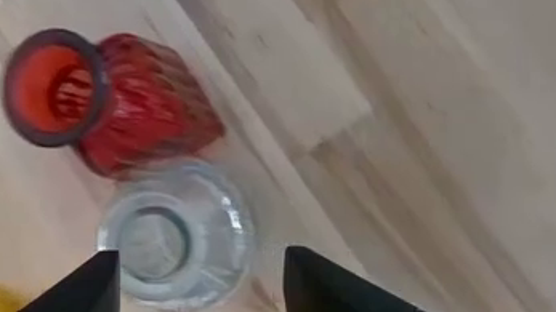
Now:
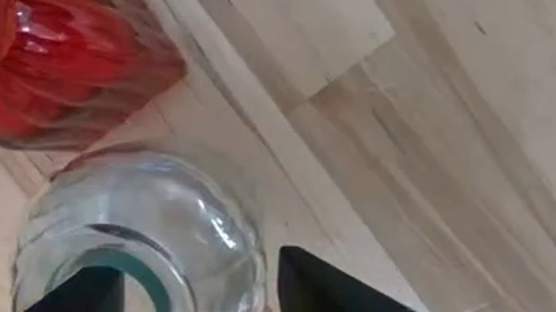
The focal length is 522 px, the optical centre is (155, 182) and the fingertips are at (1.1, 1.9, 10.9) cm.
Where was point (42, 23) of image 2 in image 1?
[129, 101]
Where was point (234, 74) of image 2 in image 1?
[257, 133]
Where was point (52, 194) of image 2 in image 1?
[126, 198]
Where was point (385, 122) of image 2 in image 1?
[364, 172]
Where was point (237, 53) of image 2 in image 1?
[260, 119]
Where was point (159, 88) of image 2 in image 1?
[203, 143]
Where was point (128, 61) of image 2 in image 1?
[182, 125]
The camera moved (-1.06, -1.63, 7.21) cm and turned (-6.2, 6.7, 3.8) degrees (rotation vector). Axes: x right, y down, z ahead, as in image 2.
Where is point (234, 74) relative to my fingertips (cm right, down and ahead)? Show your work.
Same point in image 1: (257, 133)
Lens distortion: small
Corrected for the turn = (257, 133) rotated by (6.2, -6.7, -3.8) degrees = (191, 72)
Parallax in x = 191 - 234 = -43 px
Pixels from centre = 191 - 155 = 36 px
Depth = (focal length · move right - pixels from centre · move ahead) / parallax = (522 · (-1.06) - 36 · 7.21) / (-43) = (-553.32 - 259.56) / (-43) = -812.88 / (-43) = 18.9 cm
Right of the camera = (x - centre x) · depth / focal length = (234 - 155) · 18.9 / 522 = 2.9 cm
Down from the camera = (y - centre y) · depth / focal length = (74 - 182) · 18.9 / 522 = -3.9 cm
Offset = (right, down, depth) - fingertips = (2.9, -3.9, 18.9) - (1.1, 1.9, 10.9) = (1.8, -5.8, 8.0) cm
Between the fingers? no
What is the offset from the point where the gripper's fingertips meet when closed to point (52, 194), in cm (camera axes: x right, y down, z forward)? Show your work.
Same point in image 1: (126, 198)
Lens distortion: small
Corrected for the turn = (126, 198) rotated by (6.2, -6.7, -3.8) degrees = (63, 145)
Parallax in y = 145 - 194 = -49 px
Pixels from centre = 145 - 182 = -37 px
Depth = (focal length · move down - pixels from centre · move ahead) / parallax = (522 · (-1.63) - (-37) · 7.21) / (-49) = (-850.86 - (-266.77)) / (-49) = -584.09 / (-49) = 11.9 cm
Right of the camera = (x - centre x) · depth / focal length = (52 - 155) · 11.9 / 522 = -2.3 cm
Down from the camera = (y - centre y) · depth / focal length = (194 - 182) · 11.9 / 522 = 0.3 cm
Offset = (right, down, depth) - fingertips = (-2.3, 0.3, 11.9) - (1.1, 1.9, 10.9) = (-3.4, -1.6, 1.0) cm
Between the fingers? maybe
